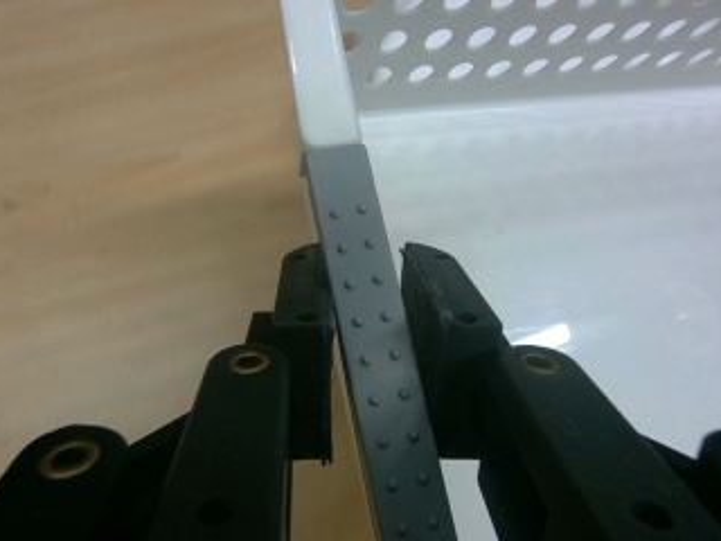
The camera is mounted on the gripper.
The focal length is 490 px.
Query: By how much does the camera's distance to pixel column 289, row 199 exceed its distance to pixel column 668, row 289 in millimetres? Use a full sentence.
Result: The range offset of pixel column 289, row 199 beyond pixel column 668, row 289 is 77 mm.
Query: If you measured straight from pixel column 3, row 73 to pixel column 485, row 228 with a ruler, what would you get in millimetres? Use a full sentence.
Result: The segment joining pixel column 3, row 73 and pixel column 485, row 228 has a length of 307 mm.
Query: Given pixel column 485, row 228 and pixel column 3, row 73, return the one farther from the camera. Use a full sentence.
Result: Comparing pixel column 3, row 73 and pixel column 485, row 228, the more distant object is pixel column 3, row 73.
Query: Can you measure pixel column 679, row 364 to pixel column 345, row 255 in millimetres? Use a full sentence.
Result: Taking depth into account, pixel column 679, row 364 and pixel column 345, row 255 are 160 mm apart.
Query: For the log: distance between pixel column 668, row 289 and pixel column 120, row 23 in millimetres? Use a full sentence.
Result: Between pixel column 668, row 289 and pixel column 120, row 23, the distance is 361 mm.
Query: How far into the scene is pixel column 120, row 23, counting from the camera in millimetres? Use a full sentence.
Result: As far as I can tell, pixel column 120, row 23 is 327 mm from the camera.
